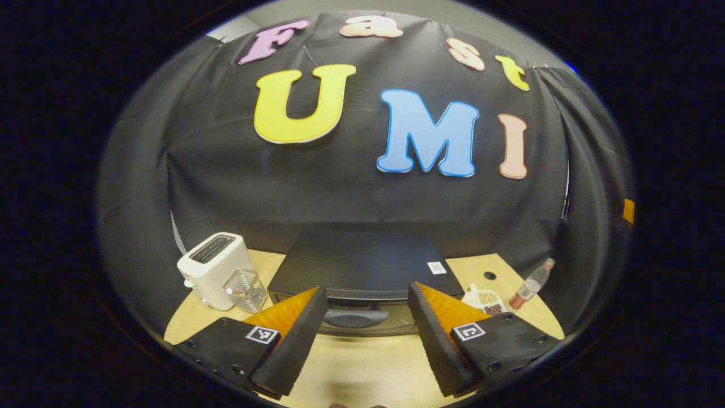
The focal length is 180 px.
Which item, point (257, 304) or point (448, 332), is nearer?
point (448, 332)

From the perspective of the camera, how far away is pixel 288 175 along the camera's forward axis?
51.9cm

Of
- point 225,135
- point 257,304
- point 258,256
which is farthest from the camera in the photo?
point 258,256

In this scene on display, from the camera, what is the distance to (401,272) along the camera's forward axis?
1.005ft

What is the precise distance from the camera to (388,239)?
427 millimetres

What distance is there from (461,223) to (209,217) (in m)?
1.018

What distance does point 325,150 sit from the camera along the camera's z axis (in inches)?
19.76

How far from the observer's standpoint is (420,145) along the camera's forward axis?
0.507 meters

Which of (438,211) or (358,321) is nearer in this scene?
(358,321)

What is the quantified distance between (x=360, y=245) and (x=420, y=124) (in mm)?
434

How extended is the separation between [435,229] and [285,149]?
1.892 ft

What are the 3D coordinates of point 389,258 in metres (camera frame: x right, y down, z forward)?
(0.054, 0.117, 0.352)

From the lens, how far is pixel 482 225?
596mm

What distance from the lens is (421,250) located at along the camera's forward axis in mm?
381

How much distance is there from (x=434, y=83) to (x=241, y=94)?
2.202ft

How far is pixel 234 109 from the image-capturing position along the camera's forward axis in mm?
425

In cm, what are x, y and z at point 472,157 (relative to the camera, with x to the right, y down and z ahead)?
(37.1, -19.3, 51.1)

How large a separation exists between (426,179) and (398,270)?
351mm

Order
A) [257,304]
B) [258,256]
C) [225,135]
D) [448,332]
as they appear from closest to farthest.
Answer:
[448,332], [257,304], [225,135], [258,256]

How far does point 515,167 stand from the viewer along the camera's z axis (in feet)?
1.695

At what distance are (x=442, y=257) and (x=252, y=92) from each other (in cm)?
80.3

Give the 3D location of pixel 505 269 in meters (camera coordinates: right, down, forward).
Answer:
(0.564, 0.279, 0.512)

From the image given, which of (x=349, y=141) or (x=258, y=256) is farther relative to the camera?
(x=258, y=256)
